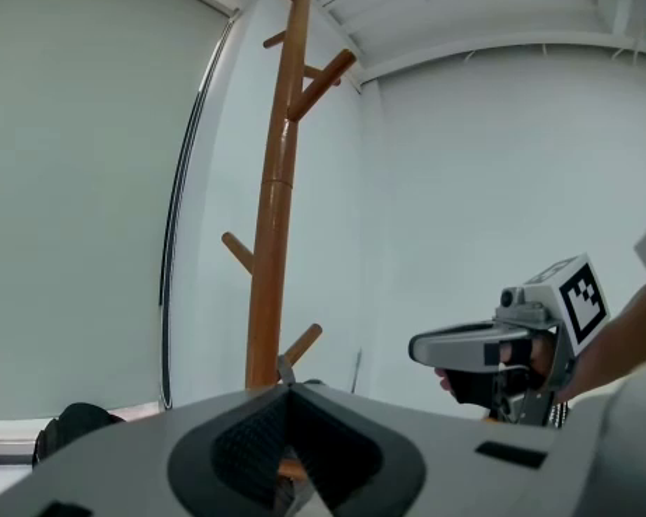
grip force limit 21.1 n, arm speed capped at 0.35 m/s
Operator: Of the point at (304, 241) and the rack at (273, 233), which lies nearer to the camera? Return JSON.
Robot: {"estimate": "rack at (273, 233)"}
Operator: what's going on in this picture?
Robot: a low view over a gripper shows a wooden coat rack with pegs in a white-walled room, while someone's hand holds another handheld device with a black and white marker on the right.
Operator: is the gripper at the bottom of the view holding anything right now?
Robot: it doesn't look like it's clearly holding anything, though the base of the wooden stand shows just past its jaws.
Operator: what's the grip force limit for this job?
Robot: 21.1 n
